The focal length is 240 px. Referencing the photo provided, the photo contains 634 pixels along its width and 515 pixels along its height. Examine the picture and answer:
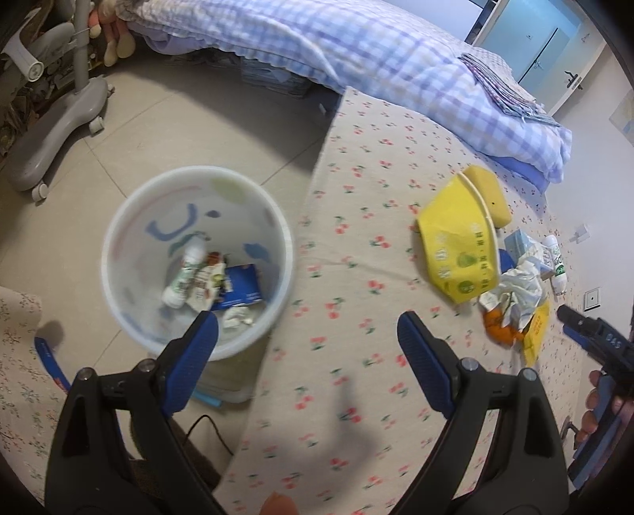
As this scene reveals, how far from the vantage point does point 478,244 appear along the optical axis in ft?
0.582

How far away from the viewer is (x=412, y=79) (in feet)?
1.134

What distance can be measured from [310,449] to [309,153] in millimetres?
689

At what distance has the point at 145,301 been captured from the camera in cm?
23.2

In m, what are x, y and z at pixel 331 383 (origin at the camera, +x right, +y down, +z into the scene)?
(0.018, 0.103, 0.168)

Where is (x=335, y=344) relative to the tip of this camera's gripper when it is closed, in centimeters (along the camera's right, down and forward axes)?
(2.2, 3.9, 5.1)

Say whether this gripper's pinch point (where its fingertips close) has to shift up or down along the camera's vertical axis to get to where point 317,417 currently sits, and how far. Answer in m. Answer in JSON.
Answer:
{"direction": "down", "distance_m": 0.093}

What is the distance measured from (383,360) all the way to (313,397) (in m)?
0.064

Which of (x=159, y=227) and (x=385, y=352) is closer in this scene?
(x=385, y=352)

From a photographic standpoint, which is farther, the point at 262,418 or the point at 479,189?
the point at 479,189

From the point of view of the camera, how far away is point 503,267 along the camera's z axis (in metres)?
0.226

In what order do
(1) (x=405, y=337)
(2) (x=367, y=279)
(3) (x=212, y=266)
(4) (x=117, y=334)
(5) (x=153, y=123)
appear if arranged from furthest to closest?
1. (5) (x=153, y=123)
2. (4) (x=117, y=334)
3. (3) (x=212, y=266)
4. (2) (x=367, y=279)
5. (1) (x=405, y=337)

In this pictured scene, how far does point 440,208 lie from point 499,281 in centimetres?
9.0

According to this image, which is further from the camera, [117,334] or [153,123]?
[153,123]

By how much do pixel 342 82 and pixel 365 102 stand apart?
0.503 feet

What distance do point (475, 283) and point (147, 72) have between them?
1373 mm

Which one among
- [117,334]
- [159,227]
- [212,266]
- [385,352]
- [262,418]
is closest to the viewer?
[262,418]

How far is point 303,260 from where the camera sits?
0.209 m

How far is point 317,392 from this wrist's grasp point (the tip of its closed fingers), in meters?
0.082

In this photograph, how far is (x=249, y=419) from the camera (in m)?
0.159

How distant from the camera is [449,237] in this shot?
7.63 inches

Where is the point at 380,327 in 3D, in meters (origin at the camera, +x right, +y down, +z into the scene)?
(0.061, 0.065, 0.190)

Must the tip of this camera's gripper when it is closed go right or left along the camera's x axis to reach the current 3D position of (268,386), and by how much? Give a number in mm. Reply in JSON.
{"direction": "left", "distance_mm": 30}

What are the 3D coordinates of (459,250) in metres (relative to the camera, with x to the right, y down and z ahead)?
(0.136, 0.001, 0.188)

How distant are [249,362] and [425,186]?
1.119 feet

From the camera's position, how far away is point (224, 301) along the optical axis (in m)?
0.327

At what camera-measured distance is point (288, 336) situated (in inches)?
7.16
